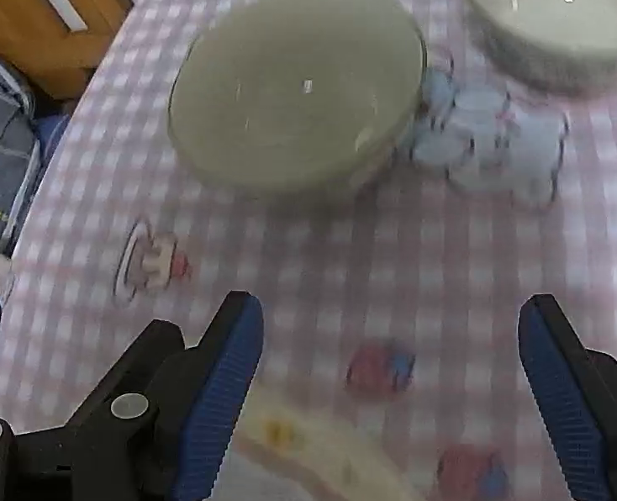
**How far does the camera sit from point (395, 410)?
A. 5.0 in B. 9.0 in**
B. 9.0 in

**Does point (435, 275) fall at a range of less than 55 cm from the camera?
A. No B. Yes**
B. Yes

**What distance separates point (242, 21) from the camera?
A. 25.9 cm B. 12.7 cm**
A. 25.9 cm

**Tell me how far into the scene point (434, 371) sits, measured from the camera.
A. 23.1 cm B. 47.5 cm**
A. 23.1 cm

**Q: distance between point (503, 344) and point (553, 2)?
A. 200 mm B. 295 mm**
A. 200 mm

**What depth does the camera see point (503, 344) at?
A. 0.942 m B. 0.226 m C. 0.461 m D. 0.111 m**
B. 0.226 m

